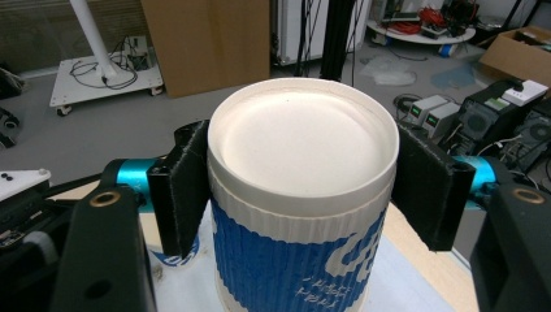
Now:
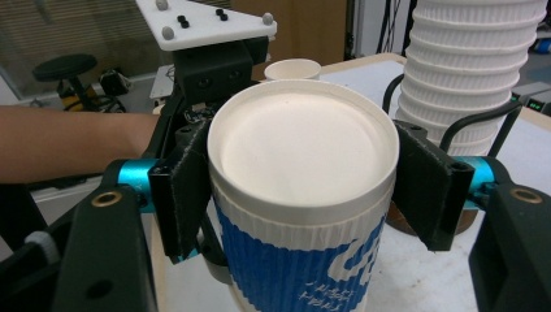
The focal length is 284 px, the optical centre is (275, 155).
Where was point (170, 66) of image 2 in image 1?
[77, 61]
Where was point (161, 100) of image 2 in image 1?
[65, 108]
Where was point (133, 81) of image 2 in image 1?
[26, 78]
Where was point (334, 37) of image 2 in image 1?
[258, 39]
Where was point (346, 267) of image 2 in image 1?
on the gripper
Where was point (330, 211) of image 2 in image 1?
moved
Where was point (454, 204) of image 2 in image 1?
on the gripper
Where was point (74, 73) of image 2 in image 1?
out of view
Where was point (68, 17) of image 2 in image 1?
out of view
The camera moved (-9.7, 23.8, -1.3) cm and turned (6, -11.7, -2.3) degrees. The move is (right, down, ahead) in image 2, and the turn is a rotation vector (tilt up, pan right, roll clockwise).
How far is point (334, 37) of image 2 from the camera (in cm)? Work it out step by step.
In image 1: (258, 39)
Lens distortion: small
Corrected for the turn = (258, 39) rotated by (-6, 11.7, 2.3) degrees = (320, 72)
Shift in y = 72 - 37 = 35 px
Pixels from centre = 72 - 155 = -83 px
Depth = (focal length * move down - pixels from centre * move ahead) / shift = (284 * 23.8 - (-83) * (-1.3)) / 35 = (6759.2 - 107.9) / 35 = 6651.3 / 35 = 190.0 cm
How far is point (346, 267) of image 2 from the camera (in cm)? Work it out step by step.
In image 1: it moves with the camera, so can't triangulate
Depth ≈ 8.7 cm
